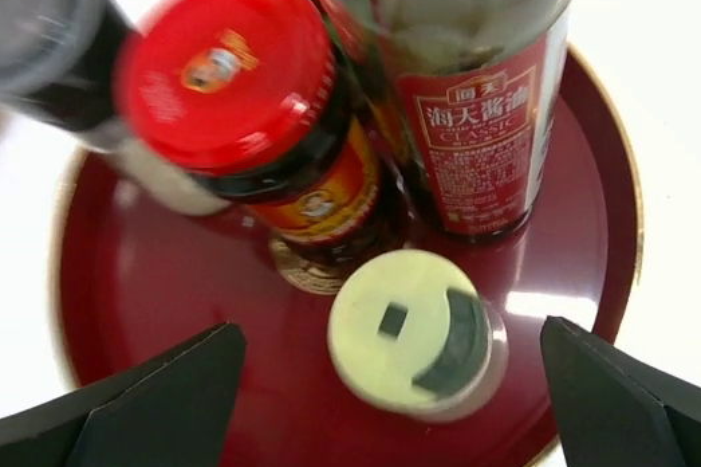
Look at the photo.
forward gap from the gripper tips along the gripper's axis to the red-lidded jar near (x=232, y=70): 6.1 cm
viewer distance to the cream-capped bottle: 15.4 cm
range to the silver-lidded jar near (x=31, y=19) from gripper tips: 16.1 cm
the red-lidded jar near (x=232, y=70) lateral side relative to the gripper: left
the cream-capped bottle lateral displacement from the jaws: right by 0.6 cm
